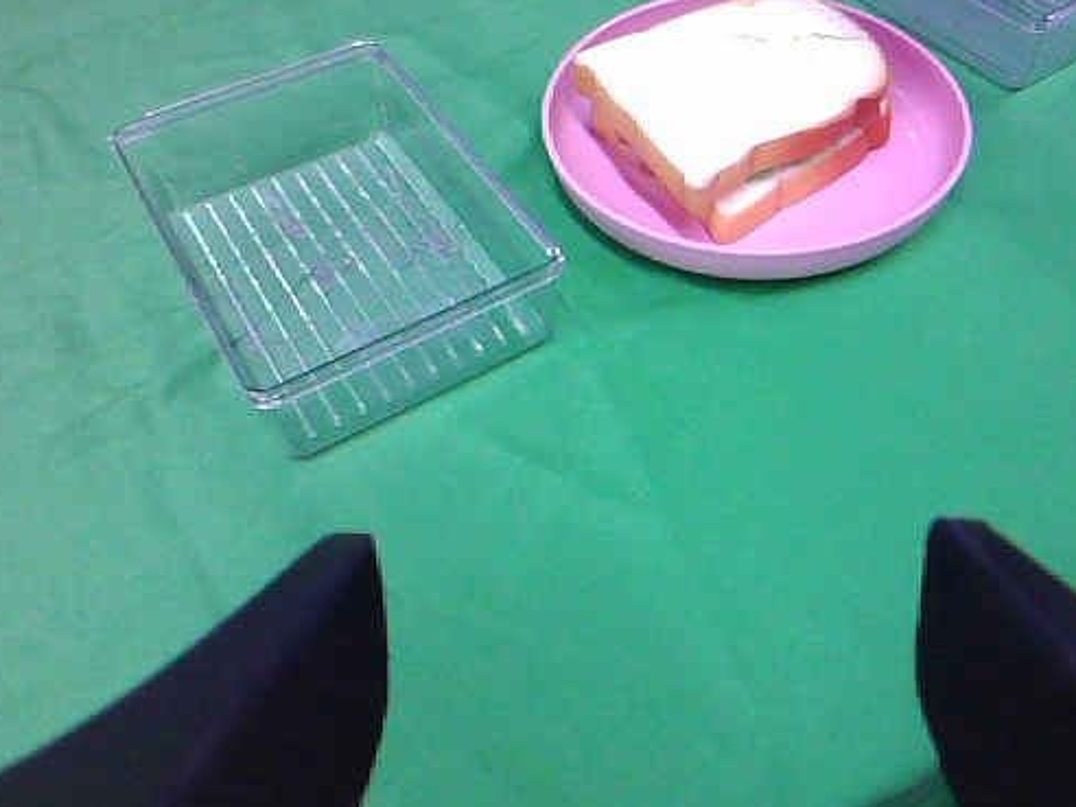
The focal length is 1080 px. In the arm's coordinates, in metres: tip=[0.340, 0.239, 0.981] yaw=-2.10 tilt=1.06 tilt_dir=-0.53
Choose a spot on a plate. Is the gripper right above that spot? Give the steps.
Plate: at (875, 206)
Spot straight below the gripper: below the picture
Offset right in the picture ≈ 0.119 m
Offset up in the picture ≈ 0.323 m
Picture right, in the arm's axes = (cos(yaw), sin(yaw)) = (cos(-2.10), sin(-2.10)) = (-0.505, -0.863)
Picture up, in the arm's axes = (-sin(yaw), cos(yaw)) = (0.863, -0.505)
Move = offset right × picture right + offset up × picture up = 0.119 × (-0.505, -0.863) + 0.323 × (0.863, -0.505) = (0.219, -0.266) m
Target = tip + move = (0.340, 0.239) + (0.219, -0.266) = (0.559, -0.027) m
Length of the move = √(0.219² + (-0.266)²) = 0.345 m
Lined up (within 0.02 m)? 0.345 ≥ 0.02, so no
